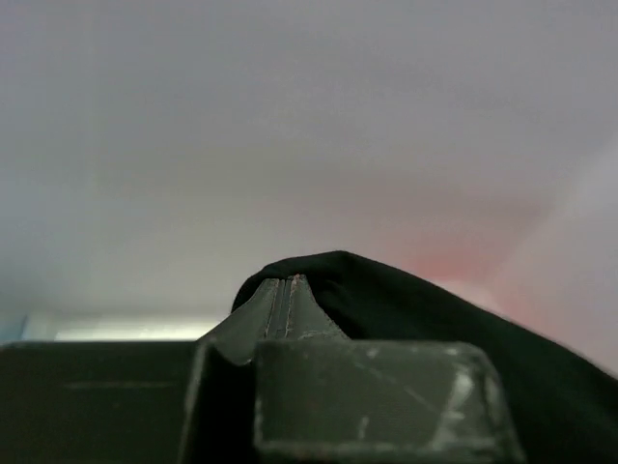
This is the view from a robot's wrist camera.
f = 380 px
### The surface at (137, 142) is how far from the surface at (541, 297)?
30.4 in.

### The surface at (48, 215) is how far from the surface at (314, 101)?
14.6 in.

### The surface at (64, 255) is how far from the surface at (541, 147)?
30.8 in.

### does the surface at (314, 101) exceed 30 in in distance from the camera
Nope.

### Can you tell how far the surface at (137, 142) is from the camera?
17.8 in.

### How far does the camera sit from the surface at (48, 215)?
19.0 in.

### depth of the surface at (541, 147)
25.7 in.

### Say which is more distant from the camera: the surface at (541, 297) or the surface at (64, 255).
The surface at (541, 297).

